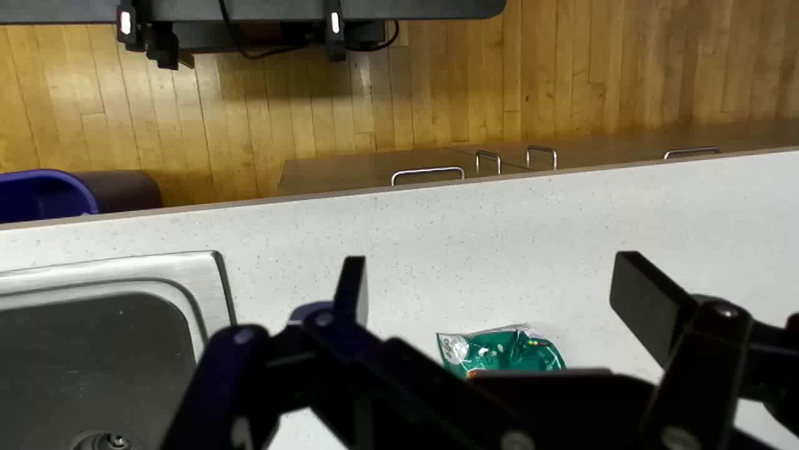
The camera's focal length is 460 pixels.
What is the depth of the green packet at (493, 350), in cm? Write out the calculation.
Physical size ≈ 13.9 cm
Opposite edges: (441, 355), (554, 345)
Apparent size = √((554 - 441)² + (355 - 345)²) = 113 px
Distance = focal length · physical size / apparent size = 460 · 13.9 / 113 = 56.6 cm
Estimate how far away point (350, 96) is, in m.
1.315
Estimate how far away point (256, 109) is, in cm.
126.9
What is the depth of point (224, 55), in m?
1.221
